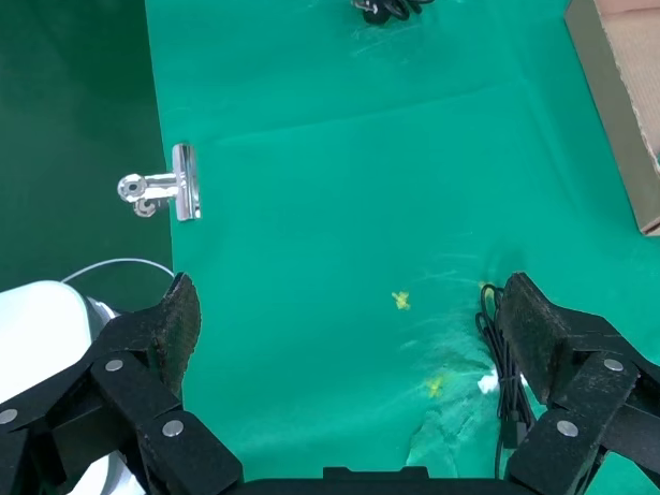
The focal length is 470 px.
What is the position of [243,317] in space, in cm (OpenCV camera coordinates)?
(-6.8, 5.4, 36.3)

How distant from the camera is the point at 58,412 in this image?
0.089 m

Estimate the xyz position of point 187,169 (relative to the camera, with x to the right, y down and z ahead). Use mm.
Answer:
(-111, -60, 360)

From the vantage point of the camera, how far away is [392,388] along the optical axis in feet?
1.121

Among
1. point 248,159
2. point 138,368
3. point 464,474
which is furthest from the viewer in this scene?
point 248,159

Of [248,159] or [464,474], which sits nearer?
[464,474]

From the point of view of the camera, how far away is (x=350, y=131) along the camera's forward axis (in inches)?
16.67

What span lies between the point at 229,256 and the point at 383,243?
4.99 inches

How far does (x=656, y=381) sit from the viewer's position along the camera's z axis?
9.8cm

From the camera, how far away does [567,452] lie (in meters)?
0.075

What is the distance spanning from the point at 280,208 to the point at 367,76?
0.158 meters

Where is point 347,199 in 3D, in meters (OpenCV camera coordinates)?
(0.014, -0.041, 0.399)

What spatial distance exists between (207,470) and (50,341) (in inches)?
14.60

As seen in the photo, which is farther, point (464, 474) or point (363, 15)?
point (363, 15)

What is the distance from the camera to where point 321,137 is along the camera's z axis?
0.421 meters

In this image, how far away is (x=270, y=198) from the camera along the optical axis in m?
0.400

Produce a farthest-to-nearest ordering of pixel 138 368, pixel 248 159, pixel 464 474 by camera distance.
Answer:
pixel 248 159
pixel 464 474
pixel 138 368

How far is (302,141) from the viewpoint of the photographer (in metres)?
0.420

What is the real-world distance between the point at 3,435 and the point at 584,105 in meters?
0.482

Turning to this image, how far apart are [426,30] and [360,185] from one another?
184mm

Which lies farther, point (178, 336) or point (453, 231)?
point (453, 231)

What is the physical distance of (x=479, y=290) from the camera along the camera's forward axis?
36.8 centimetres

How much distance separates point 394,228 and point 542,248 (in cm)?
12.0
